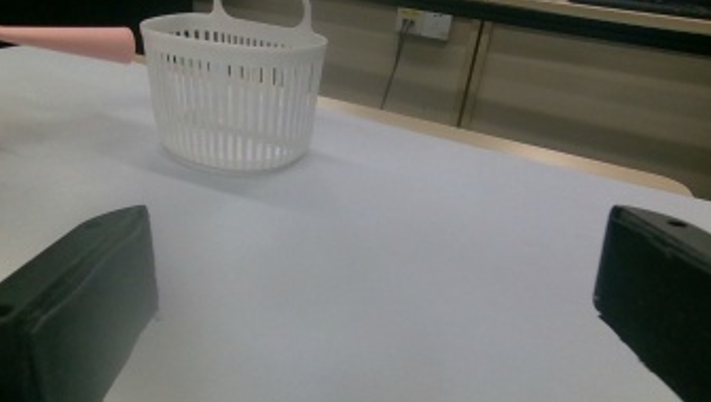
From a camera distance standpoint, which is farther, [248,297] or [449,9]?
[449,9]

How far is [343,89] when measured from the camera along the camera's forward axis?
1.64 meters

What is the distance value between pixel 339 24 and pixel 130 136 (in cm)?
129.0

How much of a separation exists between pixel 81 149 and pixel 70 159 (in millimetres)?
20

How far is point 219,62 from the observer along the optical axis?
292 mm

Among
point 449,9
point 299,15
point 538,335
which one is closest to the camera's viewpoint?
point 538,335

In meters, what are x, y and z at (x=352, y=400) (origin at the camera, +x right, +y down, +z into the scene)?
(-0.001, 0.080, 0.185)

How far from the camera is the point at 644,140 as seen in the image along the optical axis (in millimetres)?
1396

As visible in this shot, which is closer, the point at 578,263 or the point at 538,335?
the point at 538,335

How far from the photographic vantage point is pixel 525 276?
268mm

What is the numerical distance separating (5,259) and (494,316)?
0.831 feet

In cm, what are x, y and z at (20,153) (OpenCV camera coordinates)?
(-25.0, -3.5, 32.8)

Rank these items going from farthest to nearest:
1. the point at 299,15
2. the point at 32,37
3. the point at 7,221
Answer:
the point at 299,15
the point at 32,37
the point at 7,221

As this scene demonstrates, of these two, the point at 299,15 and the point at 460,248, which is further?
the point at 299,15

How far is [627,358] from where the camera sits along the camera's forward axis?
220 millimetres

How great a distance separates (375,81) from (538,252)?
1.37 m

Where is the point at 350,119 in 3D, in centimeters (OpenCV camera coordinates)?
(-0.6, -8.2, 46.0)

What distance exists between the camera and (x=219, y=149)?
32.4cm

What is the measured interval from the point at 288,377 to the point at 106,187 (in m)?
0.20

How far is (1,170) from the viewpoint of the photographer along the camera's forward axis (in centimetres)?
30.6

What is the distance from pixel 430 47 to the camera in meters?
1.47

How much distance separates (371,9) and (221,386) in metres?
1.47

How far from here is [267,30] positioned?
0.37 m
